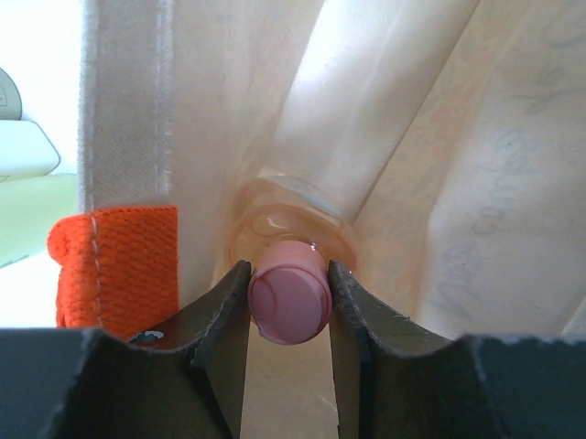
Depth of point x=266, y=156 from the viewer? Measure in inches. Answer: 12.3 in
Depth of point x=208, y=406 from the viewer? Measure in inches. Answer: 2.7 in
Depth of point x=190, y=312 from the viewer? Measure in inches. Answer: 3.6 in
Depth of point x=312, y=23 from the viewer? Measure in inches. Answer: 11.1 in
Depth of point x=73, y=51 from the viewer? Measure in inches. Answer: 12.0 in
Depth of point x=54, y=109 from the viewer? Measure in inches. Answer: 12.6 in
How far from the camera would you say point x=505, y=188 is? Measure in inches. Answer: 6.4 in
